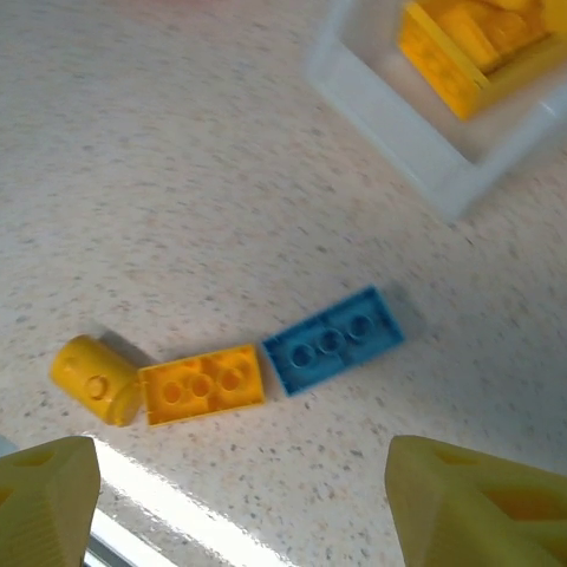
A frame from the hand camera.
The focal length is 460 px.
Which side of the orange brick at column 203, row 383, left or right as the camera sees it, would you poke so that it slides closer to the blue brick at column 333, row 338?
1. left
2. right
1
If the blue brick at column 333, row 338 were stacked directly on top of the orange brick at column 203, row 383, which way would the blue brick at column 333, row 338 have to shift sideways in the image: right or left?
1. left
2. right
1
